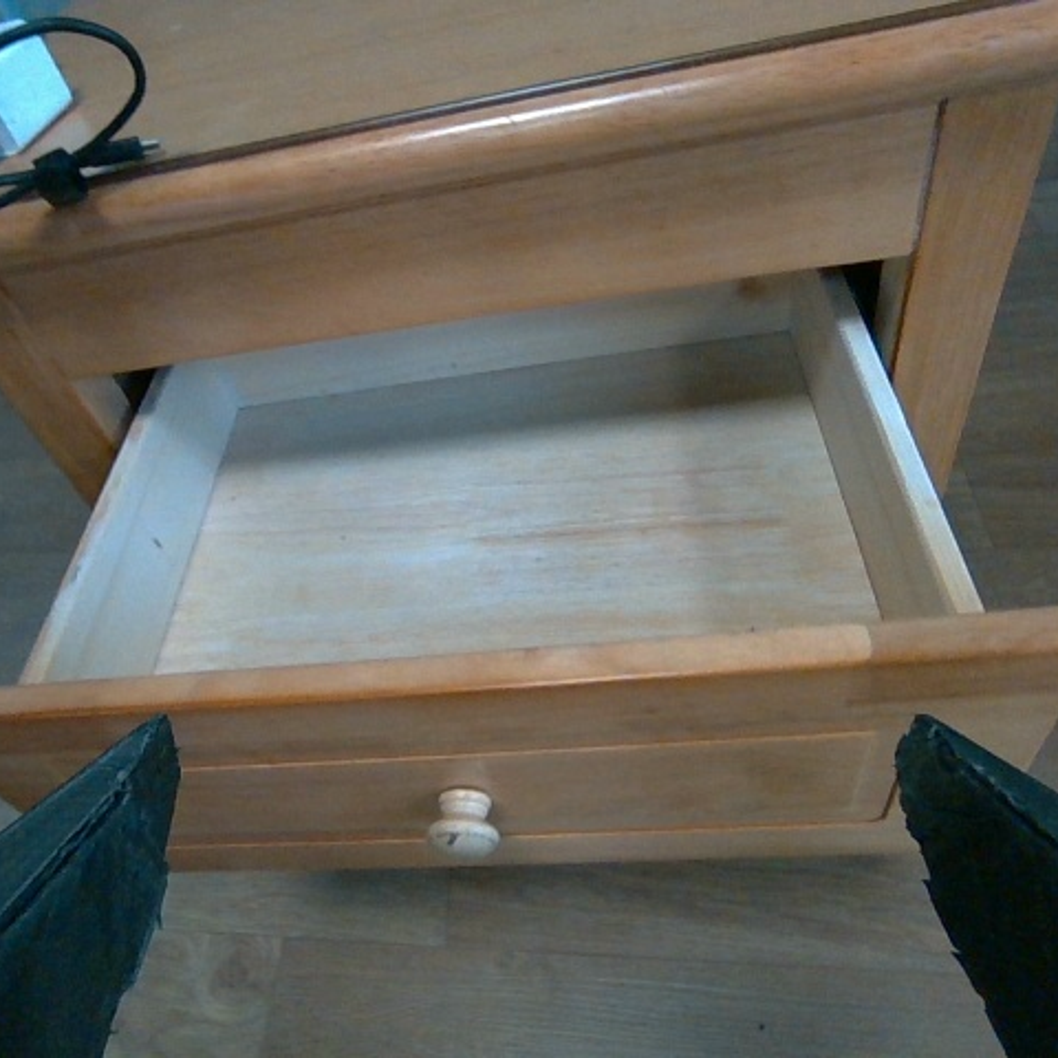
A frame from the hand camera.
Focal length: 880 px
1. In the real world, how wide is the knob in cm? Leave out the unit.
2.0
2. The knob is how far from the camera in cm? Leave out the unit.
30.3
